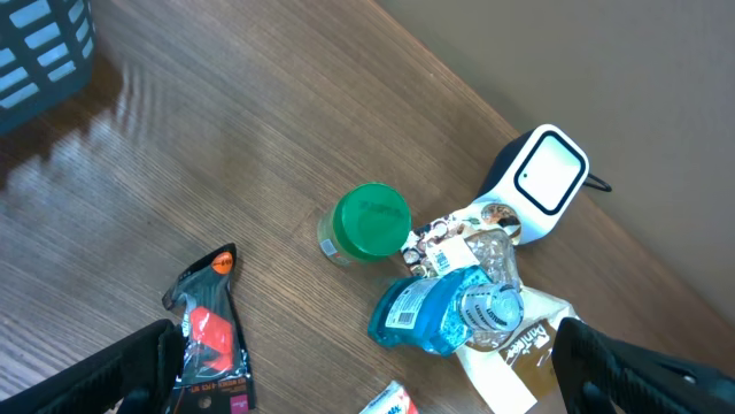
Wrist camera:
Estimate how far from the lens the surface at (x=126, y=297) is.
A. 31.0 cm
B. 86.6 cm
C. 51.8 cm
A

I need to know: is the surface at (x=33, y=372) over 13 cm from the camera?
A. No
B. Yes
B

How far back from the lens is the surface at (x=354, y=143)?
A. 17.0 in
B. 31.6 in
A

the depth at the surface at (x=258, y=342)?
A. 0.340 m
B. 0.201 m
A

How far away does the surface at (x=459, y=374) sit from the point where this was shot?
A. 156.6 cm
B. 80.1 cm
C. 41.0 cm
C

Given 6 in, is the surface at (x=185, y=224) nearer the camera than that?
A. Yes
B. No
B

